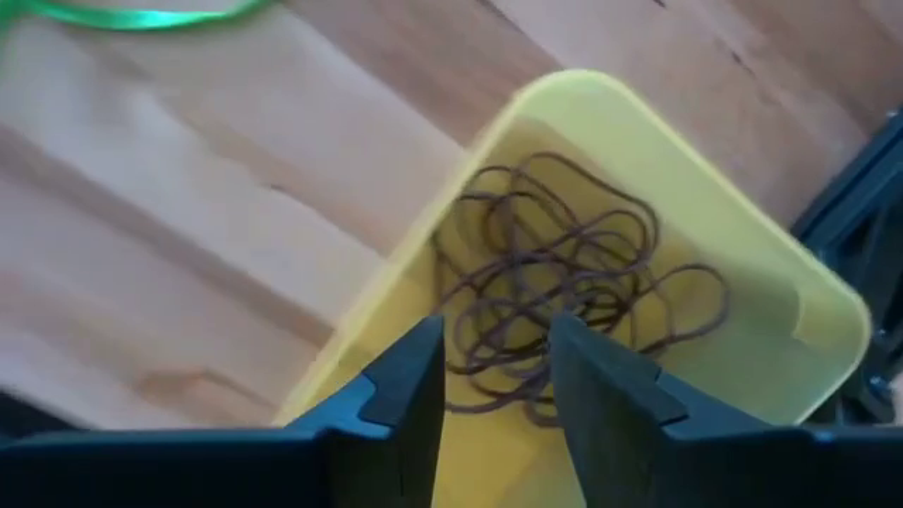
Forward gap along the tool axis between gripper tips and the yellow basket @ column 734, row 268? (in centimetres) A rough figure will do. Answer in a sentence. In the gripper's forward direction, the gap from the tips to the yellow basket @ column 734, row 268 measures 6 centimetres.
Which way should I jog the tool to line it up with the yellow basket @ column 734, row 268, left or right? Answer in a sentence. With the gripper as reference, the yellow basket @ column 734, row 268 sits to the right.
